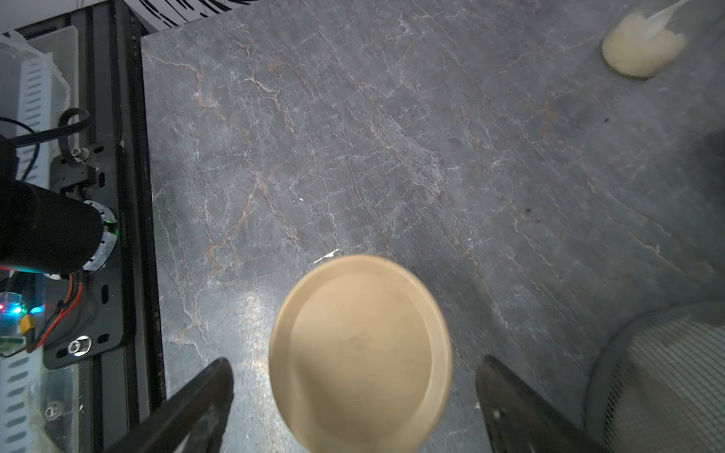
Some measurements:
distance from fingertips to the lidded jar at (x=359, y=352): 1.5 cm
